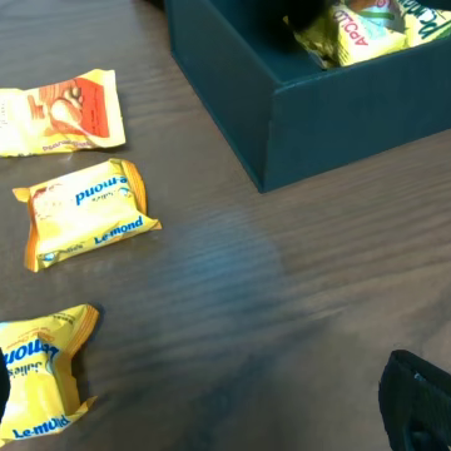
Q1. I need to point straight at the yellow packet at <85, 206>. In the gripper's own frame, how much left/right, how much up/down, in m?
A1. 0.061 m to the left; 0.022 m down

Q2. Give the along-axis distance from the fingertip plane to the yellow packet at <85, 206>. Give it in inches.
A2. around 5.9 in

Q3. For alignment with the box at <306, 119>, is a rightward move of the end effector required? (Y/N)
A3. Y

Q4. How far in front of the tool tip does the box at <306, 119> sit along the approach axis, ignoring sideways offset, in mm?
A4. around 153 mm

